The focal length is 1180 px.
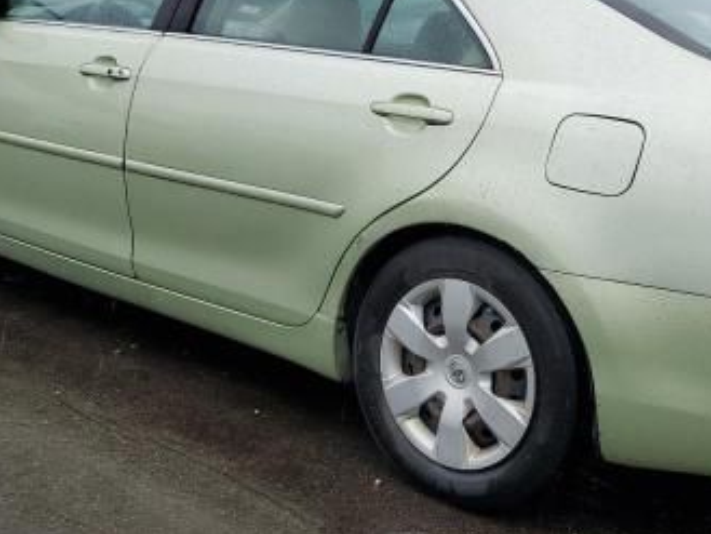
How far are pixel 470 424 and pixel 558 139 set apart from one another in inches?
31.3

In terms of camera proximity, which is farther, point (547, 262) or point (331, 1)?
point (331, 1)

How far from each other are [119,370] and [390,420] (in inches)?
48.3

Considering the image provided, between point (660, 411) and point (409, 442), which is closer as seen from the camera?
point (660, 411)

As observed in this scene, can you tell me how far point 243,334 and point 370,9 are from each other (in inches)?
41.2

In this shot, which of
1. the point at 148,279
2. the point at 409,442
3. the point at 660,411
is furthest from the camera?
the point at 148,279

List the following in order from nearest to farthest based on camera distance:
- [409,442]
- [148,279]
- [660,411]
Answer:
1. [660,411]
2. [409,442]
3. [148,279]

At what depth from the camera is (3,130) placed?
4266mm

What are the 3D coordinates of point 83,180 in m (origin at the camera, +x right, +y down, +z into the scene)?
(-0.90, -0.29, 3.99)

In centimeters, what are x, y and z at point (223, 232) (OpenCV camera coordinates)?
(-39, -10, 357)

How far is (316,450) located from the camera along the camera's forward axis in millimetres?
3549

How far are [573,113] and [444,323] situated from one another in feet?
2.10

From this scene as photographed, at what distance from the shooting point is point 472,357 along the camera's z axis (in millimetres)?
3026

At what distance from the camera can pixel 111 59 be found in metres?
3.91

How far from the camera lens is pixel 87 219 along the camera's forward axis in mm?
4024

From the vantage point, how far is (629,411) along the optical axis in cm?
277

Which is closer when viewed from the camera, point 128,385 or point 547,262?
point 547,262

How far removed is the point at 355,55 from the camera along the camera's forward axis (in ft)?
11.0

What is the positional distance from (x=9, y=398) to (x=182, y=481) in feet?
2.59

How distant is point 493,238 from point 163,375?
1576mm

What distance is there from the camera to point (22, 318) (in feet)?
14.9

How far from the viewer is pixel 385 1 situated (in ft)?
11.0

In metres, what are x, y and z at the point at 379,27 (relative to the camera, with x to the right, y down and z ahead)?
(0.07, -0.68, 3.34)
